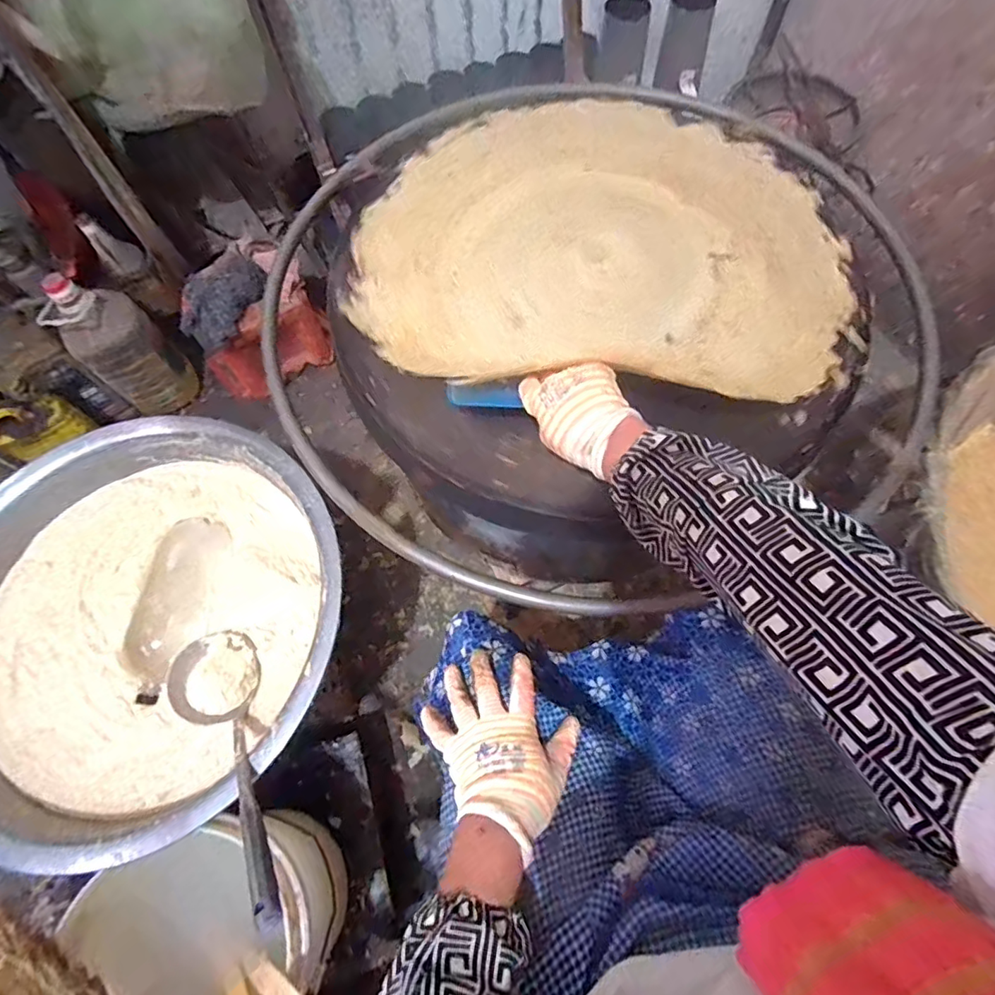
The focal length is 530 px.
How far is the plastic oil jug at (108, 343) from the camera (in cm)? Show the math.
Edge pixels: (48, 274), (185, 408)
Physical size ≈ 39.5 cm
Size in pixels = √((185 - 48)² + (408 - 274)²) = 192 px
Depth = focal length × physical size / size in pixels = 530 × 39.5 / 192 = 109.0 cm
